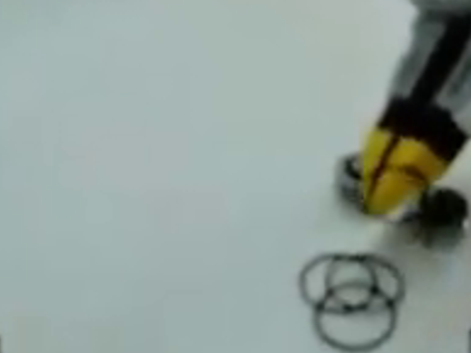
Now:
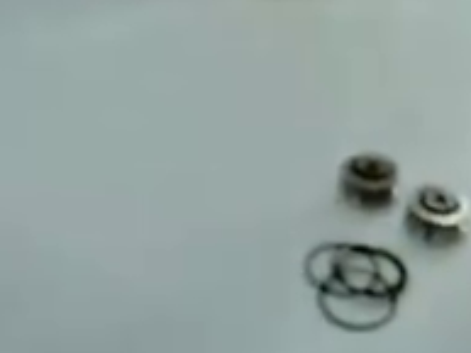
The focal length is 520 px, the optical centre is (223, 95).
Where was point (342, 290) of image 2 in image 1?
[338, 308]
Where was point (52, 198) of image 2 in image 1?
[42, 223]
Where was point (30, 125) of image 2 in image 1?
[18, 142]
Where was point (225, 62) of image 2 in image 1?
[214, 53]
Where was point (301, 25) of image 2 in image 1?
[292, 4]
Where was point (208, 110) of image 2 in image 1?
[197, 111]
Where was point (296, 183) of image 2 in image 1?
[289, 188]
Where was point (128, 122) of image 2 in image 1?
[115, 131]
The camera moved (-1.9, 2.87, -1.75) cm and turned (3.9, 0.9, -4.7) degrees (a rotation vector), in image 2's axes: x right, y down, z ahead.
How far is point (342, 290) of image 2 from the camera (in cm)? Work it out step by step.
Same point in image 1: (338, 308)
Lens distortion: too large to triangulate
Depth ≈ 27.7 cm
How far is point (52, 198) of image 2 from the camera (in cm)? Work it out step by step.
Same point in image 1: (42, 223)
Lens distortion: too large to triangulate
Depth ≈ 35.1 cm
